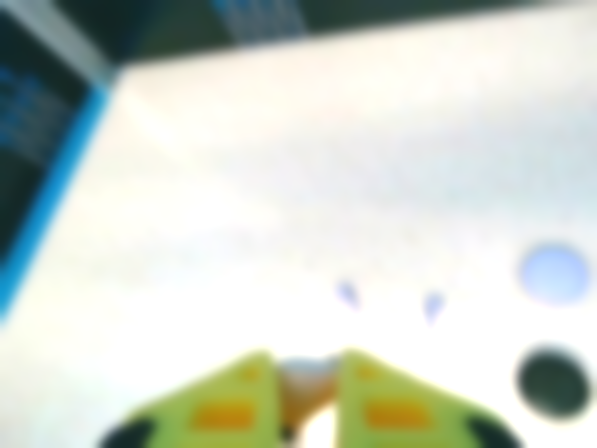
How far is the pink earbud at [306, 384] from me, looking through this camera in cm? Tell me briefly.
Looks like 8.6 centimetres.
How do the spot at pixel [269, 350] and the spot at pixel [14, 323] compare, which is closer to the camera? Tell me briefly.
That's the spot at pixel [269, 350].
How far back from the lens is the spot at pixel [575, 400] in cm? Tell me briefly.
The spot at pixel [575, 400] sits about 29.9 centimetres away.
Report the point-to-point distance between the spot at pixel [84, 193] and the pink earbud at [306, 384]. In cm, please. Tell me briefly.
Looks like 66.8 centimetres.
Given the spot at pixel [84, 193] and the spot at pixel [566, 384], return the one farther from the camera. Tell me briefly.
The spot at pixel [84, 193], it's more distant.
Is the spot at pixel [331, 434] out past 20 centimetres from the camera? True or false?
true
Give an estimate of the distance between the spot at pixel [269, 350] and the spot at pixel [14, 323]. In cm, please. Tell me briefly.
They're about 41.1 centimetres apart.
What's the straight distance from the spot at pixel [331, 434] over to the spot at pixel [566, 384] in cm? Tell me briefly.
Straight line: 20.0 centimetres.
